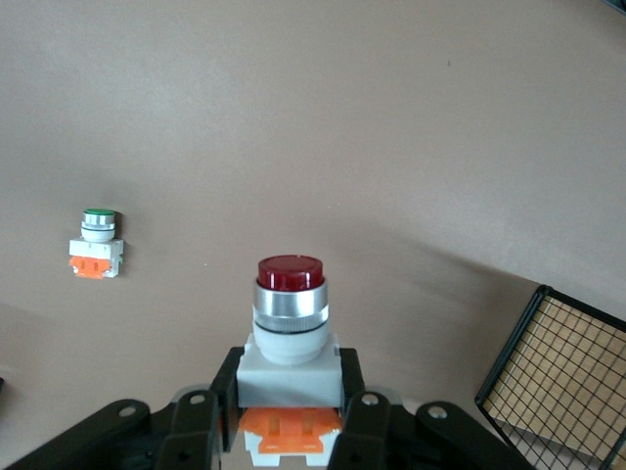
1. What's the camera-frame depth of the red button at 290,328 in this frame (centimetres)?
Approximately 13.1 centimetres
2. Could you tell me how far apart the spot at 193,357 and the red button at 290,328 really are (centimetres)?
Approximately 31.4 centimetres
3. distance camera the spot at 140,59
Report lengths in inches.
Approximately 13.6 inches
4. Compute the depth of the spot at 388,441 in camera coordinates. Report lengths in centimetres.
Approximately 10.2 centimetres
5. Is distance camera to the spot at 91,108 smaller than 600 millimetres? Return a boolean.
True
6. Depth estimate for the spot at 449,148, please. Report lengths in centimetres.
Approximately 38.2 centimetres
